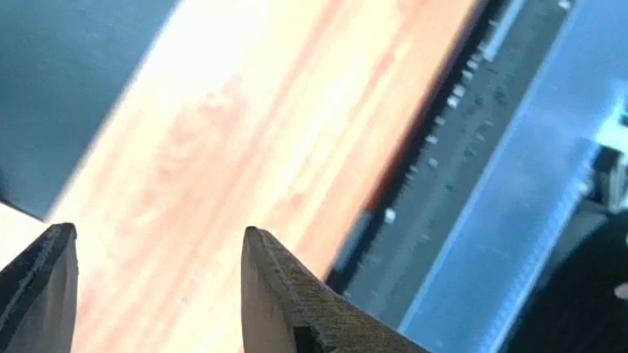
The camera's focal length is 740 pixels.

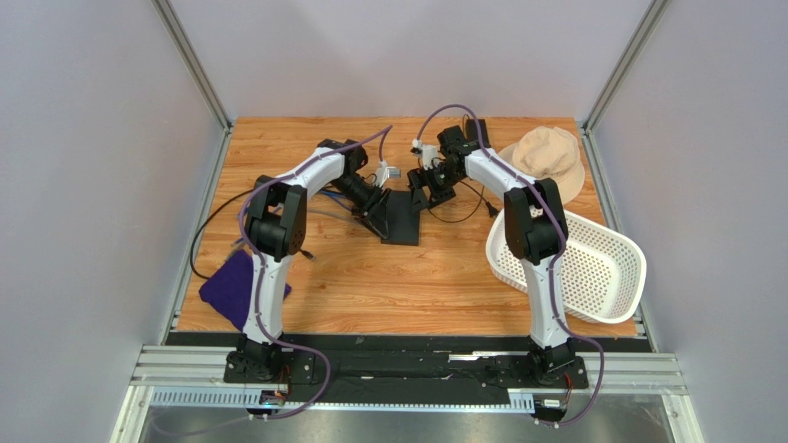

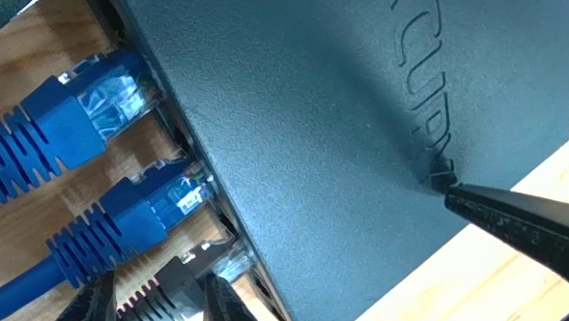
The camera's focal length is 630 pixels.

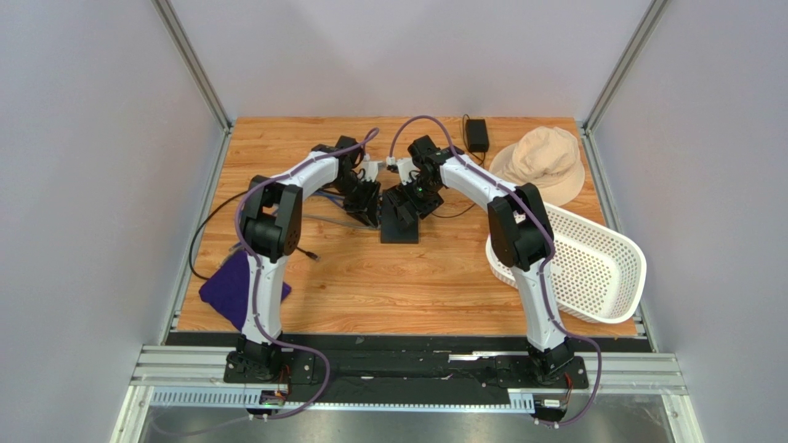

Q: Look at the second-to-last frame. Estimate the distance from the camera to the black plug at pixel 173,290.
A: 13.5 cm
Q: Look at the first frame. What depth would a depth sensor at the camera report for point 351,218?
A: 37.7 cm
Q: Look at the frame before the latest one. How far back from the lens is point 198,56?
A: 9.7 cm
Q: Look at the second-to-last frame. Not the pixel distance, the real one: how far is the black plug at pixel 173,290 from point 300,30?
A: 6.3 cm
